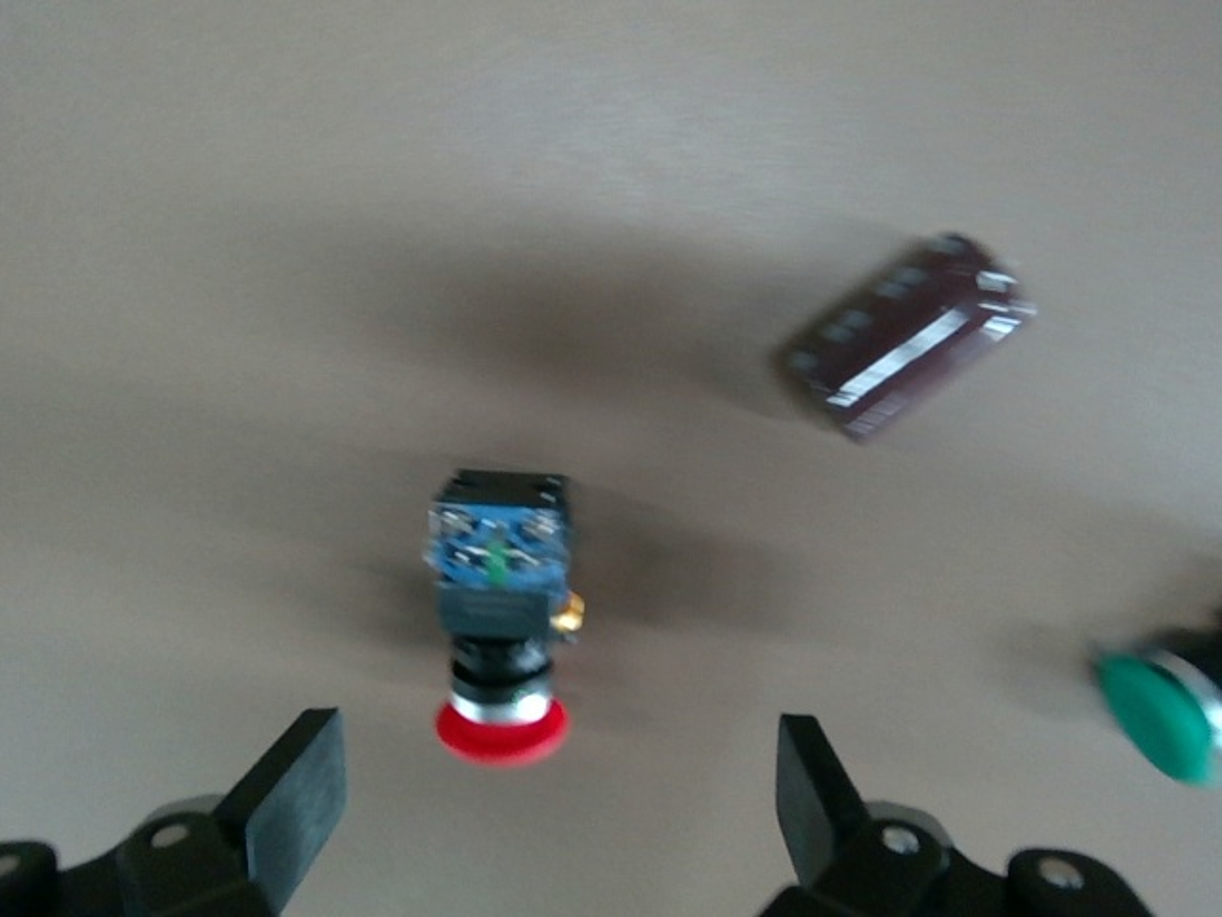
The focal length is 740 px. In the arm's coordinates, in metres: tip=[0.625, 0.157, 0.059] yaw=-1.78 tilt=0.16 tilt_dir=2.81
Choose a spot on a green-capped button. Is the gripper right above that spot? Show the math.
Green-capped button: pixel (1159, 713)
Where the gripper would land: (580, 618)
Gap right in the picture ≈ 0.168 m
Gap up in the picture ≈ -0.028 m
Picture right, in the arm's axes = (cos(yaw), sin(yaw)) = (cos(-1.78), sin(-1.78)) = (-0.208, -0.978)
Picture up, in the arm's axes = (-sin(yaw), cos(yaw)) = (0.978, -0.208)
Move = gap right * picture right + gap up * picture up = 0.168 * (-0.208, -0.978) + (-0.028) * (0.978, -0.208) = (-0.062, -0.158) m
New position = tip + move = (0.625, 0.157) + (-0.062, -0.158) = (0.563, -0.001) m
Length of the move = sqrt((-0.062)^2 + (-0.158)^2) = 0.170 m
Lined up (within 0.02 m)? 0.170 >= 0.02, so no
